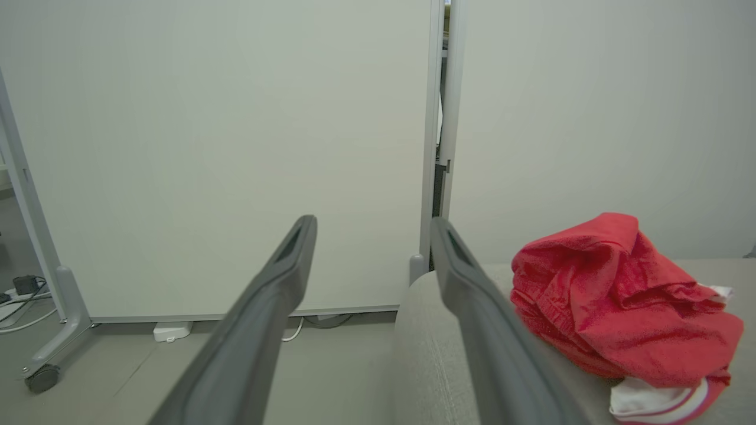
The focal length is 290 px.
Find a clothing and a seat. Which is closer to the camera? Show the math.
Clothing: pixel (614, 301), depth ~ 23.8 cm
Seat: pixel (425, 354), depth ~ 36.3 cm
Comparison: 23.8 < 36.3
Answer: clothing
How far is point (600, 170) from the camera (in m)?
0.743
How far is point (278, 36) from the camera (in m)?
0.603
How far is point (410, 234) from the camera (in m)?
0.773
